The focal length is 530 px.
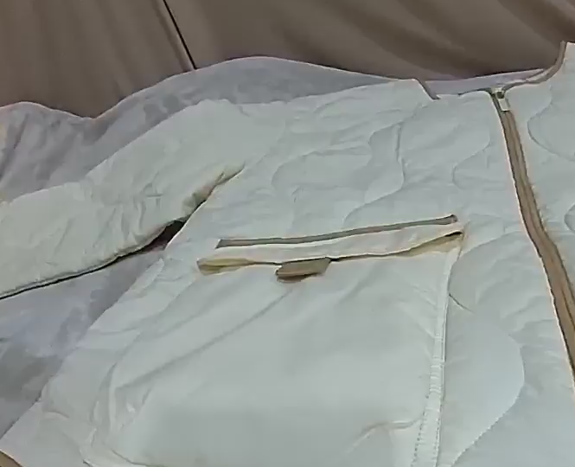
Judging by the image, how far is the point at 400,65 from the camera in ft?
2.055

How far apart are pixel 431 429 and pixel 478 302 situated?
0.274 ft

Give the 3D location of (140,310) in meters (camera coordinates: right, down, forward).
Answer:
(-0.085, 0.040, 0.296)

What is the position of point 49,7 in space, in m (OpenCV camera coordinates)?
(-0.362, -0.345, 0.690)

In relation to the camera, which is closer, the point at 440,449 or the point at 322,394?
the point at 440,449

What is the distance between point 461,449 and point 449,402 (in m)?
0.023

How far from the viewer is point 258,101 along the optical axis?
0.614 metres

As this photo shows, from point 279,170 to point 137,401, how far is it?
0.844 ft

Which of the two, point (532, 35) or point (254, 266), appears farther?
point (532, 35)

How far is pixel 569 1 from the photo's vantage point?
50.8 centimetres

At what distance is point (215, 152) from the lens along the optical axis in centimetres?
47.2

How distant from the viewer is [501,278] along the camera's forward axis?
25.0 centimetres

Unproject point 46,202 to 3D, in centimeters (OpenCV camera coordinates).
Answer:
(-26.2, -4.4, 54.0)

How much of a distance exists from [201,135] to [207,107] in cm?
5.5

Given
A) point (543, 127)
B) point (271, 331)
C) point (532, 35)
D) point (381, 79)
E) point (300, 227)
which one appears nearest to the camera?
point (271, 331)

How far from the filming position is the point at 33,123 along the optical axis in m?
0.711

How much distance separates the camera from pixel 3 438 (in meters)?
0.225

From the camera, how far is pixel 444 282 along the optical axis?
0.256 metres

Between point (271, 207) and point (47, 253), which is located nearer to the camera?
point (271, 207)

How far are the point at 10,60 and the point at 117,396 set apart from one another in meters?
0.725

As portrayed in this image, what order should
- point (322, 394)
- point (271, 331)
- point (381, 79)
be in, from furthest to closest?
point (381, 79) > point (271, 331) > point (322, 394)

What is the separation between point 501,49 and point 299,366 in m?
0.512

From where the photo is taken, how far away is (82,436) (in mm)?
213
